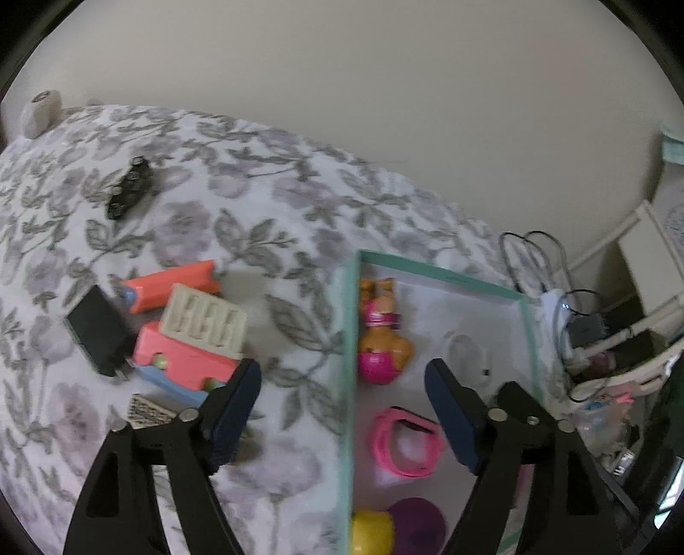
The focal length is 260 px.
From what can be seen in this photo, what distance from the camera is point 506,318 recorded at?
0.275 metres

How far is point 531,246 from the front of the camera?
0.386 m

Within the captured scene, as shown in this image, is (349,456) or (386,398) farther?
(386,398)

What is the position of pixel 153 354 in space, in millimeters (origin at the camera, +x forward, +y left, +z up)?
(130, 117, -38)

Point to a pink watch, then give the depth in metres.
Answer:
(404, 442), 0.175 metres

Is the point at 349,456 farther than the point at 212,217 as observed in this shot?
No

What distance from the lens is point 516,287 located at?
0.312 metres

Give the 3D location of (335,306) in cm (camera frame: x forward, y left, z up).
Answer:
(21.1, 0.4, -1.1)

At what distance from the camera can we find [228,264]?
195 millimetres

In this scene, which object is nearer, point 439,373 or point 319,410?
point 439,373

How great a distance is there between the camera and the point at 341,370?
18.9 centimetres

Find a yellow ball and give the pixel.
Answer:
[372,533]

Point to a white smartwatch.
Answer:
[468, 356]

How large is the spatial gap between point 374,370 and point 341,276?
0.091 metres

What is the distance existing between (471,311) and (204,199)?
293 mm

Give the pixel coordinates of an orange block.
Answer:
(170,286)

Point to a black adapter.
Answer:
(96,328)

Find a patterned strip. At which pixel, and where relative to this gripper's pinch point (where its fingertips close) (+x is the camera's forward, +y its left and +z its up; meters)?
[147,412], offset (-0.013, 0.119, -0.039)

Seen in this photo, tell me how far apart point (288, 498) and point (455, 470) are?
14.1cm

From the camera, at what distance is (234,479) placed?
130 millimetres

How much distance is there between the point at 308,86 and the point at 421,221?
233mm

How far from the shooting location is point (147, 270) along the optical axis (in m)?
0.169

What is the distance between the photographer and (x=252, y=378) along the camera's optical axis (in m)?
0.098
